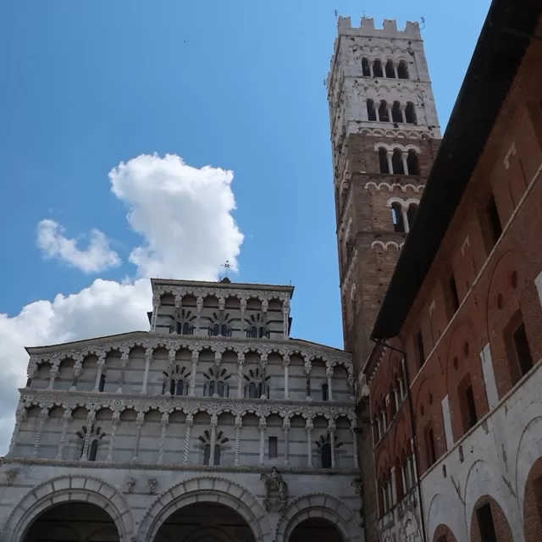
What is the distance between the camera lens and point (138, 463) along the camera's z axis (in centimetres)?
2550

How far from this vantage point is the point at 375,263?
2986cm

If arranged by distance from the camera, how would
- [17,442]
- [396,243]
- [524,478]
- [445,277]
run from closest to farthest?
[524,478], [445,277], [17,442], [396,243]

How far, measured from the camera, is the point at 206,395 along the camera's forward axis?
27.9m

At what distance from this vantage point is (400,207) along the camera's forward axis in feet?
106

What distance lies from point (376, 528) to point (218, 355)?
406 inches

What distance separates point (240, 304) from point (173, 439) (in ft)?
24.7

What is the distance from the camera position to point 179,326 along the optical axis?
1182 inches

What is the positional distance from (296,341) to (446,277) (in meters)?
14.4

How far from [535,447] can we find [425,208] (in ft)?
20.3

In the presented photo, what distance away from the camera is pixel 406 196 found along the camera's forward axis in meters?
32.7

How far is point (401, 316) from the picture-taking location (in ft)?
63.3

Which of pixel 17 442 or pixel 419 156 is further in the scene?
pixel 419 156

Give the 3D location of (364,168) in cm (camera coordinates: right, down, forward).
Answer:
(524, -577, 3409)

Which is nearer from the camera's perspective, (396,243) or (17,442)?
(17,442)

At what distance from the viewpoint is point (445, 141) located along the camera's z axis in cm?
1266

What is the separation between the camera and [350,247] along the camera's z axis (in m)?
32.6

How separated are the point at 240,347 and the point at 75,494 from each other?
9494mm

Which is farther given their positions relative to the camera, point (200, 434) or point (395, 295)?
point (200, 434)

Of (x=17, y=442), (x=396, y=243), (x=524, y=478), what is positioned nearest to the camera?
(x=524, y=478)

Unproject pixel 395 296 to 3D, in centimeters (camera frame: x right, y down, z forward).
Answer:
(377, 78, 1836)

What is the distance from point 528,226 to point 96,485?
20.7 metres

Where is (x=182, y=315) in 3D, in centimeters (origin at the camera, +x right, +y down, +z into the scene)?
(-440, 221, 3025)
